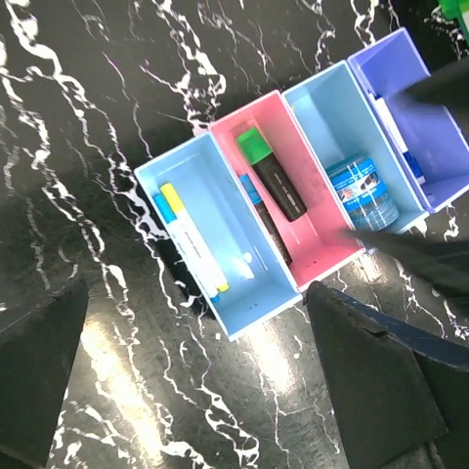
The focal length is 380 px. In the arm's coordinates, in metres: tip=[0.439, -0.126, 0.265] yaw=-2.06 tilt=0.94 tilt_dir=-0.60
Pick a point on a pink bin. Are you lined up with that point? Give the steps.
Pink bin: pixel (319, 251)
Spot straight below the gripper: (162, 272)
Offset right in the picture ≈ 0.166 m
Offset up in the picture ≈ 0.024 m
Picture right, in the arm's axes = (cos(yaw), sin(yaw)) = (cos(-2.06), sin(-2.06)) = (-0.470, -0.883)
Picture up, in the arm's axes = (-sin(yaw), cos(yaw)) = (0.883, -0.470)
Move = offset right × picture right + offset up × picture up = 0.166 × (-0.470, -0.883) + 0.024 × (0.883, -0.470) = (-0.057, -0.158) m
Goal = tip + move = (0.439, -0.126) + (-0.057, -0.158) = (0.382, -0.284) m
Length of the move = √((-0.057)² + (-0.158)²) = 0.168 m
Lined up (within 0.02 m)? 0.168 ≥ 0.02, so no
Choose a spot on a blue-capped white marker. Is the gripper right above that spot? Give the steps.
Blue-capped white marker: pixel (176, 230)
Spot straight below the gripper: (162, 272)
Offset right in the picture ≈ 0.011 m
Offset up in the picture ≈ 0.042 m
Picture right, in the arm's axes = (cos(yaw), sin(yaw)) = (cos(-2.06), sin(-2.06)) = (-0.470, -0.883)
Picture up, in the arm's axes = (-sin(yaw), cos(yaw)) = (0.883, -0.470)
Move = offset right × picture right + offset up × picture up = 0.011 × (-0.470, -0.883) + 0.042 × (0.883, -0.470) = (0.032, -0.029) m
Goal = tip + move = (0.439, -0.126) + (0.032, -0.029) = (0.471, -0.155) m
Length of the move = √(0.032² + (-0.029)²) = 0.043 m
Lined up (within 0.02 m)? 0.043 ≥ 0.02, so no
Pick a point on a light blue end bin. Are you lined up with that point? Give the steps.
Light blue end bin: pixel (263, 287)
Spot straight below the gripper: (162, 272)
Offset right in the picture ≈ 0.106 m
Offset up in the picture ≈ -0.015 m
Picture right, in the arm's axes = (cos(yaw), sin(yaw)) = (cos(-2.06), sin(-2.06)) = (-0.470, -0.883)
Picture up, in the arm's axes = (-sin(yaw), cos(yaw)) = (0.883, -0.470)
Move = offset right × picture right + offset up × picture up = 0.106 × (-0.470, -0.883) + (-0.015) × (0.883, -0.470) = (-0.063, -0.087) m
Goal = tip + move = (0.439, -0.126) + (-0.063, -0.087) = (0.376, -0.213) m
Length of the move = √((-0.063)² + (-0.087)²) = 0.107 m
Lined up (within 0.02 m)? 0.107 ≥ 0.02, so no
